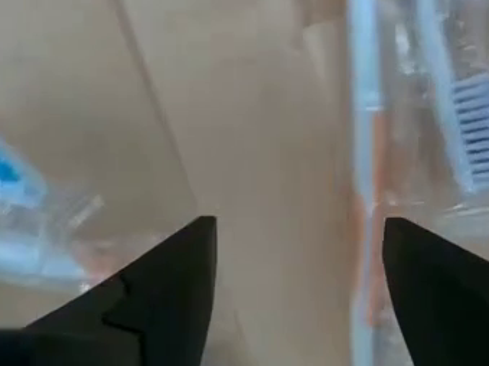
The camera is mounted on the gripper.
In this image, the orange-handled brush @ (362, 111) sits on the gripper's right.
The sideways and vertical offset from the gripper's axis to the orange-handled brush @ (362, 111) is 19 mm to the right and 21 mm up.
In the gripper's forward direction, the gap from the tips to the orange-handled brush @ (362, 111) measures 31 mm.
